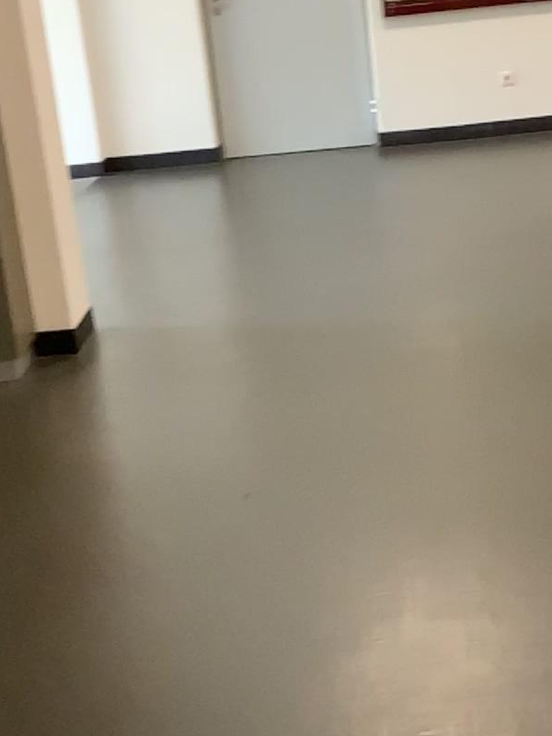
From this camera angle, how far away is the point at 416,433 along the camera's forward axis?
4.33 metres

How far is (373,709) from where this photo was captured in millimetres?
2932

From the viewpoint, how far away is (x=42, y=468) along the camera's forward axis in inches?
173

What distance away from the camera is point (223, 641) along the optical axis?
326cm

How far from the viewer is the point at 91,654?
10.7ft

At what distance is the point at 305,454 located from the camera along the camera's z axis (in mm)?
4275
